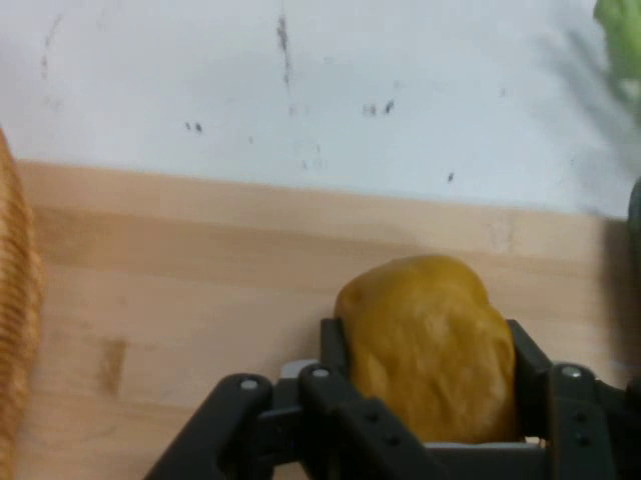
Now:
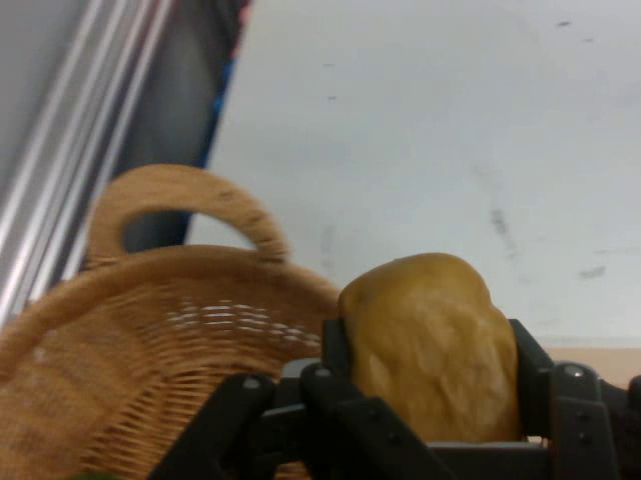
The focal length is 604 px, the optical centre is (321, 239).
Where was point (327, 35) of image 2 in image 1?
out of view
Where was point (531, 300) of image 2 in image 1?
[291, 142]
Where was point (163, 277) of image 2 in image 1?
out of view
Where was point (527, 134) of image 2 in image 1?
out of view
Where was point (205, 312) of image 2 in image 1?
out of view
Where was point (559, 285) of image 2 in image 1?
[331, 127]
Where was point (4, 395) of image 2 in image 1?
out of view
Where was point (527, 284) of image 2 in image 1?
[292, 122]
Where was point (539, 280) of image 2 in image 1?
[308, 119]
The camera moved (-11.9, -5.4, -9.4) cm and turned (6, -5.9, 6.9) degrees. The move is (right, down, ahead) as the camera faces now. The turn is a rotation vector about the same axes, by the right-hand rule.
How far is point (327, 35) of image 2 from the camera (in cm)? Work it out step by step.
Match in image 1: out of view, so can't triangulate
Estimated depth: about 50.7 cm
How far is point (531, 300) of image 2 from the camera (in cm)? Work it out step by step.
Match in image 1: (291, 142)
Lens distortion: small
With the camera's turn undone = (291, 142) rotated by (-6, 5.9, -6.9) degrees = (346, 207)
Shift in x = 346 - 531 = -185 px
Pixels from centre = 346 - 321 = 25 px
Depth = (focal length * move right - pixels from centre * move ahead) / shift = (604 * (-11.9) - 25 * (-9.4)) / (-185) = (-7187.6 - (-235)) / (-185) = -6952.6 / (-185) = 37.6 cm
